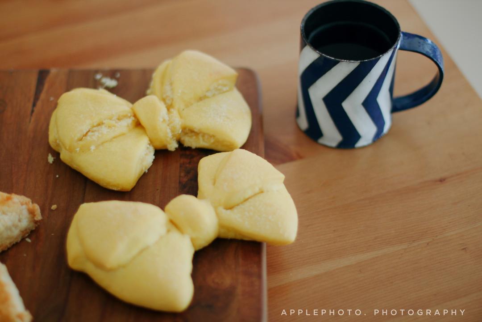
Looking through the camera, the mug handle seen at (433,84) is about 59cm away.
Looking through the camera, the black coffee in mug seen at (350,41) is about 60cm away.
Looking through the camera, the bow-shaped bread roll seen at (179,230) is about 51cm away.
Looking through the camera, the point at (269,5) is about 75cm away.
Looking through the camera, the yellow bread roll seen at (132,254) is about 49cm away.
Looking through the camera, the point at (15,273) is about 51cm away.
